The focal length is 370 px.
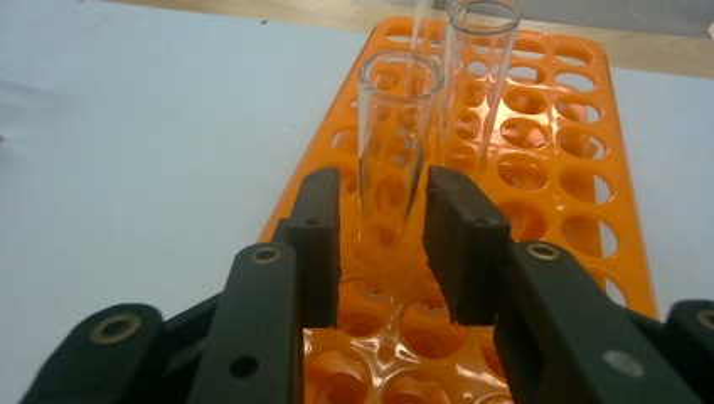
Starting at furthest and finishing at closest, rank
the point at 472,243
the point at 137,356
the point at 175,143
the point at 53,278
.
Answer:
the point at 175,143, the point at 53,278, the point at 472,243, the point at 137,356

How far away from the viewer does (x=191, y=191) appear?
0.668ft

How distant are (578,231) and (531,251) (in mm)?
65

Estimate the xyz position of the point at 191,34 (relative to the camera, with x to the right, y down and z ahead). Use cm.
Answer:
(-14.1, -14.3, 31.1)

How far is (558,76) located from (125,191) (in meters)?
0.24

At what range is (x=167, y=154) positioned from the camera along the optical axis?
222 mm

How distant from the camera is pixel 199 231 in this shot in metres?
0.19

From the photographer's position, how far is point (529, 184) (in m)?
0.14

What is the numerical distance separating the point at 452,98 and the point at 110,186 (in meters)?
0.20

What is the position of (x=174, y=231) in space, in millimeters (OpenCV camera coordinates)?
(-93, 15, 187)

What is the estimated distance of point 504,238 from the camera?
0.244 ft

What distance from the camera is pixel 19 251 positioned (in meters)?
0.18

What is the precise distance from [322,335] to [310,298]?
0.03m

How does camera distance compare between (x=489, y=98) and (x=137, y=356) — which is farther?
(x=489, y=98)

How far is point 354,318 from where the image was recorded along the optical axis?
0.354 ft

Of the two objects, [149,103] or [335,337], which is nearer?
[335,337]

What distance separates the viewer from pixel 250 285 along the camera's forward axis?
0.06 metres
